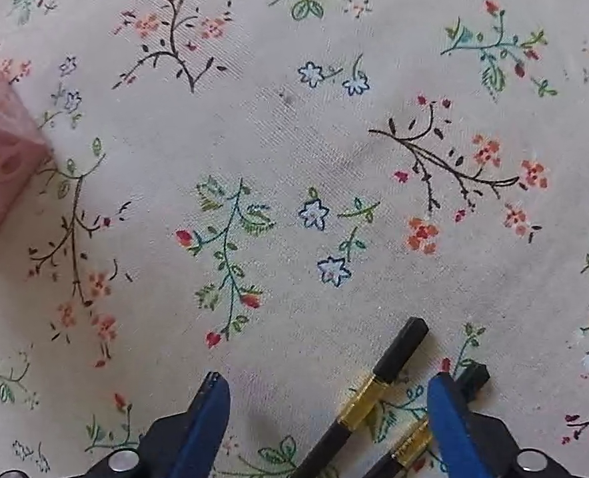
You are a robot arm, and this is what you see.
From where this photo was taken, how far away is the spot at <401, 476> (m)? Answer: Depth: 0.12 meters.
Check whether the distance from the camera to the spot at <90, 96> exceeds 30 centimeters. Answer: nope
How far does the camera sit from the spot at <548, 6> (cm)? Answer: Approximately 12 centimeters.
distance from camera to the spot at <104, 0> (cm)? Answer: The depth is 15 centimeters.
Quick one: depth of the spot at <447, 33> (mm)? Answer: Around 126 millimeters.
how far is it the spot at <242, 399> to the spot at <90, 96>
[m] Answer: 0.13 meters
